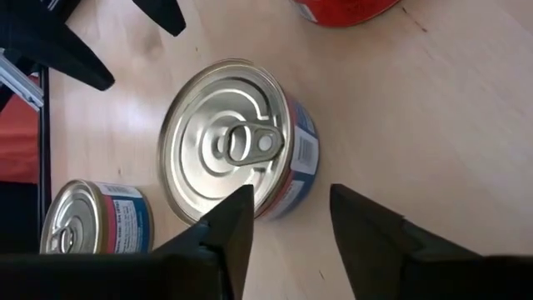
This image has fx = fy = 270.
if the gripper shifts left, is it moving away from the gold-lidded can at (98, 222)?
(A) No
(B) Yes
A
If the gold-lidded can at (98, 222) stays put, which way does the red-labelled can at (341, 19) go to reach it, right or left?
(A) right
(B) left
B
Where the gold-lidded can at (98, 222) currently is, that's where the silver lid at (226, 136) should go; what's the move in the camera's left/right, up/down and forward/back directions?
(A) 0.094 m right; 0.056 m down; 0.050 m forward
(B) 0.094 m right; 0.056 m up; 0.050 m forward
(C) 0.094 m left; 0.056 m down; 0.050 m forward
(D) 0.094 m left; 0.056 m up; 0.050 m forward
C
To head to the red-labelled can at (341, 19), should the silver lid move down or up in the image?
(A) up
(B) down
A
